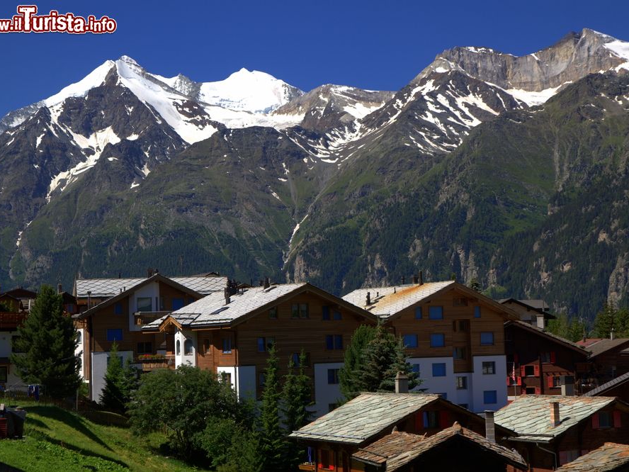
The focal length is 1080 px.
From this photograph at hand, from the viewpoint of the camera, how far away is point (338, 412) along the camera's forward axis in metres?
56.5

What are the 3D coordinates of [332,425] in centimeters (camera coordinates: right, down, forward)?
(90, 948, 5402)

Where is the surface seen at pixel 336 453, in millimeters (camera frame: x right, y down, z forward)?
(1040, 10451, 51992)

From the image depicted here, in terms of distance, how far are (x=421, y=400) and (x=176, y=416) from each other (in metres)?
22.2

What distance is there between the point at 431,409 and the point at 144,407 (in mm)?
23847

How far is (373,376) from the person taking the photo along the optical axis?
73089 mm

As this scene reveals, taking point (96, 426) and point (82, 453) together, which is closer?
point (82, 453)

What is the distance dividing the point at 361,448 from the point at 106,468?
11.7 metres

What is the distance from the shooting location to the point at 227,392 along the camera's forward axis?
7237 centimetres

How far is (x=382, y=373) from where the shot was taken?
73.1 m

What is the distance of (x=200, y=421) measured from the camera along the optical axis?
69700mm

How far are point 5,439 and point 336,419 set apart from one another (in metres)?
16.3

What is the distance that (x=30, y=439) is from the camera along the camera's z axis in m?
51.0

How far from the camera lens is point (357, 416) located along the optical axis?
177 feet

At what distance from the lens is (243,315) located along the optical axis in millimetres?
79555

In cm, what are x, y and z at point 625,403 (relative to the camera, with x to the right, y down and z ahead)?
(1678, 903, 5806)

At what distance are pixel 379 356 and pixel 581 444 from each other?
19.7m

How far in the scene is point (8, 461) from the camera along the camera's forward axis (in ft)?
142

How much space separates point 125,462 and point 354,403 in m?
12.4

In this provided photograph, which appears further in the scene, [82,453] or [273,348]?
[273,348]
